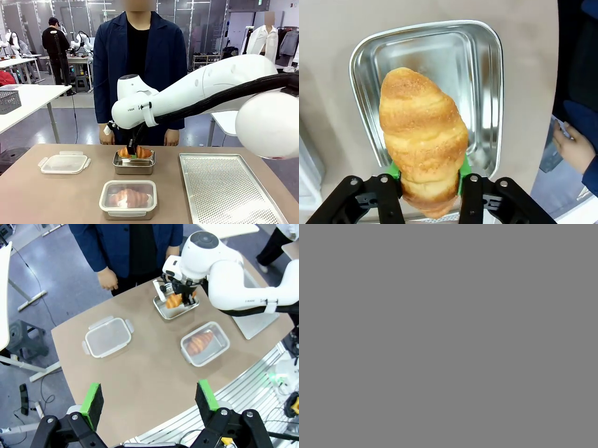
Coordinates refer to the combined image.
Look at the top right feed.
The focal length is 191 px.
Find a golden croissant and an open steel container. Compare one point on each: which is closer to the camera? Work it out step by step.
Golden croissant: at (421, 137), depth ≈ 9.9 cm
Open steel container: at (482, 103), depth ≈ 20.7 cm
Compare the depths: 9.9 < 20.7
Closer: golden croissant
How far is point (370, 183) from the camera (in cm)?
10.0
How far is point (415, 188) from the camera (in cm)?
10.2
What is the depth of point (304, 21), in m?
0.166
